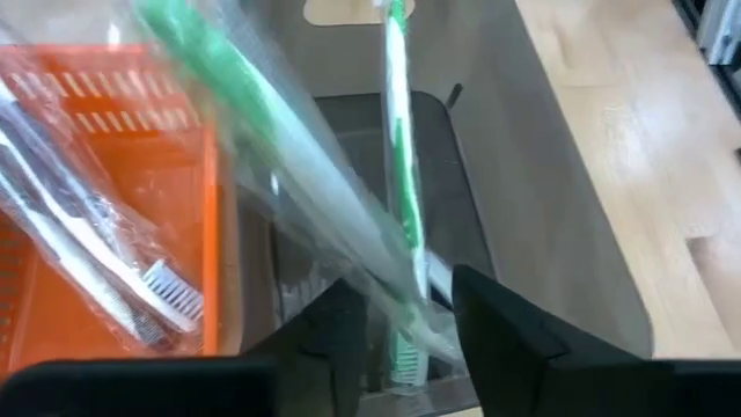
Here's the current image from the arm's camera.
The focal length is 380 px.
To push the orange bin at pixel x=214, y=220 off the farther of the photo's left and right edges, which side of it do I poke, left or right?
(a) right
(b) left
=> (b)
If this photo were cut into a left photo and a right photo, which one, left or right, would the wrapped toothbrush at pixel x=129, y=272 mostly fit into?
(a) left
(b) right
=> (a)
